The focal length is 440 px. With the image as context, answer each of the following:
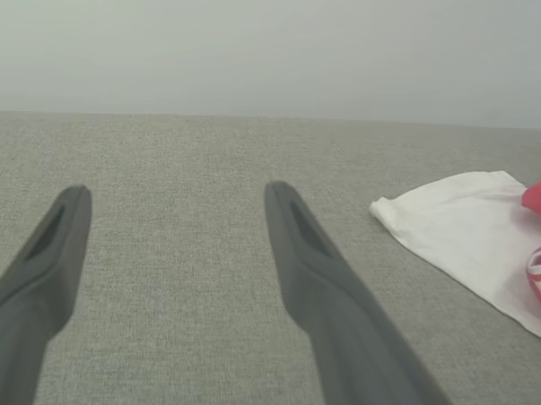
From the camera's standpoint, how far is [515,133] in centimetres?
49.7

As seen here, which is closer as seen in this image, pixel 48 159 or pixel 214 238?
pixel 214 238

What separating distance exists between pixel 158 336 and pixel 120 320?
2.2 centimetres

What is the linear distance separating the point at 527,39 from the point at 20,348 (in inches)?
29.37

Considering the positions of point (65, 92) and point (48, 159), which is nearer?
point (48, 159)

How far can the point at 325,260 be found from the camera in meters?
0.083

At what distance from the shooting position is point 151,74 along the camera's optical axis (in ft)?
1.881

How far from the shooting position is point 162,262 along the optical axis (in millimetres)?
253

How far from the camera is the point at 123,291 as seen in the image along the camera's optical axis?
0.233 m

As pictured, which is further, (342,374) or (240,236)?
(240,236)

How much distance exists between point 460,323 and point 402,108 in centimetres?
47.9

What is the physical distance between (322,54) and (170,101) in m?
0.220

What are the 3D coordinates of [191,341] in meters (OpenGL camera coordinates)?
(-0.039, -0.068, -0.217)

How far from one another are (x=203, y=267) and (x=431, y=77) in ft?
1.735

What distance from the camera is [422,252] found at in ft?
0.968

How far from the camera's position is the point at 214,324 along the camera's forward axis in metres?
0.228

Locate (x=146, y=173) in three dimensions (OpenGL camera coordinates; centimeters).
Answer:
(-9.4, 2.2, -32.4)

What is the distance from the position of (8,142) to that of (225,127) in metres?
0.195

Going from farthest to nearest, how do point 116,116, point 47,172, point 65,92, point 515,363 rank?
point 65,92 → point 116,116 → point 47,172 → point 515,363

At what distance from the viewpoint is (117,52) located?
546mm

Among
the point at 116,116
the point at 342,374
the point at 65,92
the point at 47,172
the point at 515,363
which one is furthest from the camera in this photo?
the point at 65,92

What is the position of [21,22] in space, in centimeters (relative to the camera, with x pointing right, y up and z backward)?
(-31.6, 23.0, -49.9)

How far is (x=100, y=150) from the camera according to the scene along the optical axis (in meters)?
0.347
